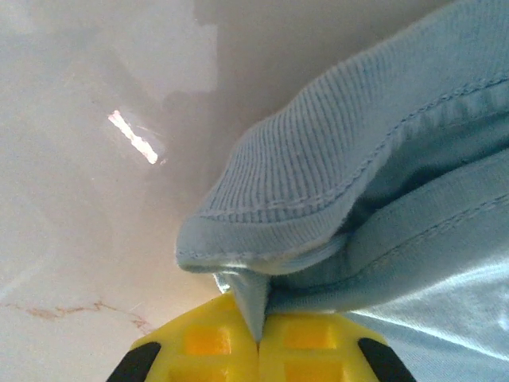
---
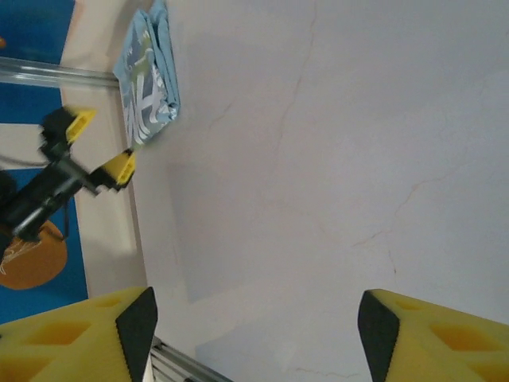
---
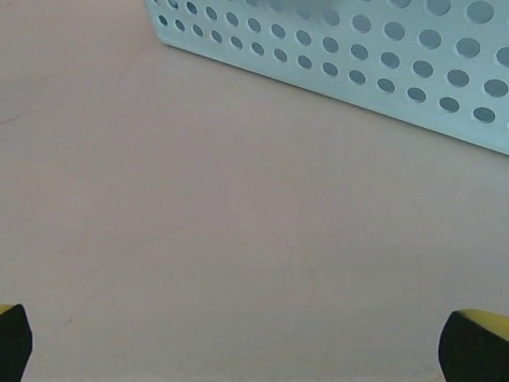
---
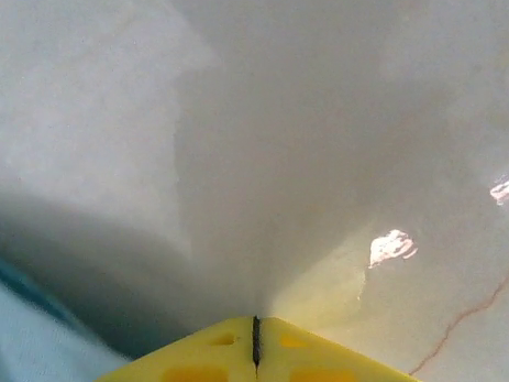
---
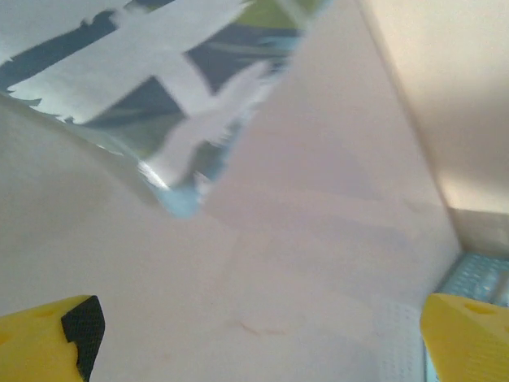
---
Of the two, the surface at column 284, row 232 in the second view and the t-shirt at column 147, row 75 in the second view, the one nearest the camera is the surface at column 284, row 232 in the second view.
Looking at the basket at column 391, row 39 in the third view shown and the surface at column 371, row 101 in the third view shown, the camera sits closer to the basket at column 391, row 39 in the third view shown.
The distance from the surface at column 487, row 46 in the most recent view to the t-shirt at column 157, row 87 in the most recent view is 11 inches.
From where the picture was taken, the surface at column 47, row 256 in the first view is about 4 inches away.
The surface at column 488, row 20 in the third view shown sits 6 inches from the camera.
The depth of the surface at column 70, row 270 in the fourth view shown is 4 inches.
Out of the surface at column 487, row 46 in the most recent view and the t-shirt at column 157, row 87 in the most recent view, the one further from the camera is the surface at column 487, row 46 in the most recent view.
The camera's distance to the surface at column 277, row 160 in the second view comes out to 15 inches.
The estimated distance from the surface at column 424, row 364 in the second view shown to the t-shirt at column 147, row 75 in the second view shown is 24 inches.
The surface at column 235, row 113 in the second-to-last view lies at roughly 3 inches from the camera.
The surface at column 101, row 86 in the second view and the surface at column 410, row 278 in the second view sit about 34 inches from each other.
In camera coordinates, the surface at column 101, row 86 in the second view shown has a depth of 33 inches.
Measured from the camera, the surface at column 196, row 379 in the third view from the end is 6 inches away.
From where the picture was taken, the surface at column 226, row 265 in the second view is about 19 inches away.
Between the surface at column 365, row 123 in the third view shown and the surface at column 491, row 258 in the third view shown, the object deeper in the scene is the surface at column 365, row 123 in the third view shown.
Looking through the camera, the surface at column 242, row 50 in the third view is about 10 inches away.
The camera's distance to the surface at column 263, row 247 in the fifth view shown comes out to 10 inches.
